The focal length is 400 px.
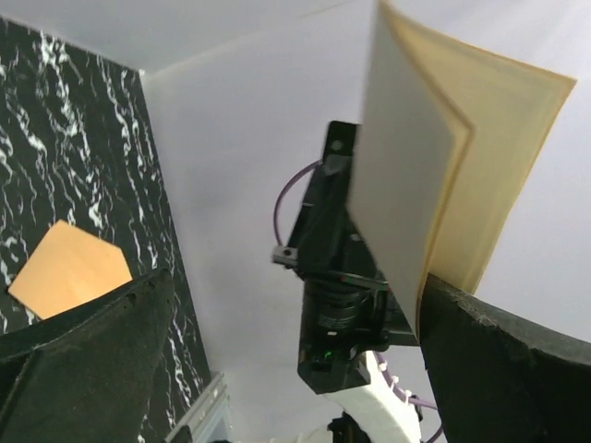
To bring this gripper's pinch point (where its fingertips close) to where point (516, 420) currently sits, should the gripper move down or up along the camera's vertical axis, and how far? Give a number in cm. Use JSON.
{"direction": "down", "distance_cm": 2.0}

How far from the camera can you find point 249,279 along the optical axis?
0.908 metres

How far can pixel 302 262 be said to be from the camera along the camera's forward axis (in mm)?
255

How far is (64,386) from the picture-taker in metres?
0.079

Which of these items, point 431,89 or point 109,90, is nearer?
point 431,89

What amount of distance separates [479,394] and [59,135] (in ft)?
2.217

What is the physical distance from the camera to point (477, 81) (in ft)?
0.344

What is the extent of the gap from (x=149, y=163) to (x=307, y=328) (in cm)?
60.8

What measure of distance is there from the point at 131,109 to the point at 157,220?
0.229 meters

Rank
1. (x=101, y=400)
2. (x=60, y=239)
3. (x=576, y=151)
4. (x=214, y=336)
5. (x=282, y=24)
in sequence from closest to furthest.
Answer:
(x=101, y=400) < (x=60, y=239) < (x=576, y=151) < (x=282, y=24) < (x=214, y=336)

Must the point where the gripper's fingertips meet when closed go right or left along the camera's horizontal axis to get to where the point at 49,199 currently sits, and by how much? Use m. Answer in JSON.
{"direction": "left", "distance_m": 0.348}

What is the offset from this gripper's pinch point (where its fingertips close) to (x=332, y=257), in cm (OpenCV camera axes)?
(2.5, 0.3, 9.5)

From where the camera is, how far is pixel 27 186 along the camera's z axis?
0.532 m

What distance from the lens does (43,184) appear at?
22.05 inches

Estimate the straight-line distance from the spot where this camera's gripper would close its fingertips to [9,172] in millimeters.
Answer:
520

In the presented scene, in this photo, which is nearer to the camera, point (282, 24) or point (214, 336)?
point (282, 24)

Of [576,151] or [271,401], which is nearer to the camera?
[576,151]

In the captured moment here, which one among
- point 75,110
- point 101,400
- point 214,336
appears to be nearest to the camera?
point 101,400

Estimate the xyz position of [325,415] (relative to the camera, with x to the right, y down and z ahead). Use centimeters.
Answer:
(7.0, 45.3, 92.1)

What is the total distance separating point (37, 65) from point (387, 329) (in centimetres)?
61.3

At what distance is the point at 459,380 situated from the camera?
0.342ft

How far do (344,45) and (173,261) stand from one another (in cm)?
57.8

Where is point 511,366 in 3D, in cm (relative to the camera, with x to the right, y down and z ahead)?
(4.3, 2.9, 7.8)

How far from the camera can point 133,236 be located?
28.96 inches

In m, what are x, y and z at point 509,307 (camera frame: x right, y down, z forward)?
(0.418, 0.169, 0.772)

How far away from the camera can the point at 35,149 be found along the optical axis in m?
0.558

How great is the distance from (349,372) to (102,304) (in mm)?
308
